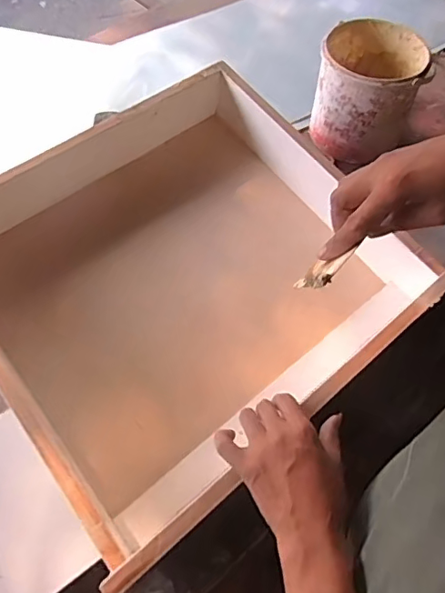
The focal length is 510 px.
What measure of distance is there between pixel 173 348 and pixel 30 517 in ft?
0.853

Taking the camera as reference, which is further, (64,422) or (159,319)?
(159,319)

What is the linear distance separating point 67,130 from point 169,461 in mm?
843

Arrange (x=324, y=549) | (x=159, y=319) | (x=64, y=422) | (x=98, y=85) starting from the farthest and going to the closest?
(x=98, y=85) → (x=159, y=319) → (x=64, y=422) → (x=324, y=549)

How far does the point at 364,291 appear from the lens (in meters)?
0.767

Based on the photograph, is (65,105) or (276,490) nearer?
(276,490)

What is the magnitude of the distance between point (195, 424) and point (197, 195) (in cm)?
33.6

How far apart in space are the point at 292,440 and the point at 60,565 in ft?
1.039

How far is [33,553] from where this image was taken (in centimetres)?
61.1

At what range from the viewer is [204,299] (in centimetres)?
77.6

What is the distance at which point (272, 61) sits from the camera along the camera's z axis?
1180 millimetres

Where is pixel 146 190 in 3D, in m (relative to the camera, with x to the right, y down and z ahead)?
(-0.116, -0.166, 0.772)

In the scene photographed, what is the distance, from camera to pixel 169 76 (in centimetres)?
116.7

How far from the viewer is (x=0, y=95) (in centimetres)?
112.3

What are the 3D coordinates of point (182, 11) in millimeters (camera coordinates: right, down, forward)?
(-110, -782, 1310)

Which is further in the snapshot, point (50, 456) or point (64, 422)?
point (64, 422)

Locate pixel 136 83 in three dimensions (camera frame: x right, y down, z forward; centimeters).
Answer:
(-20.4, -51.1, 116.5)

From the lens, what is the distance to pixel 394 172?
0.381 meters

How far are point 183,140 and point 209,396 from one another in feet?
1.254

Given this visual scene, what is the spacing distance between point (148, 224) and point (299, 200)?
0.787 feet

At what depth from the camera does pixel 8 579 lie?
1.957 ft

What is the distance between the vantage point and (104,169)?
786 millimetres

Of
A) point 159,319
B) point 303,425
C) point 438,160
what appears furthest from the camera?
point 159,319
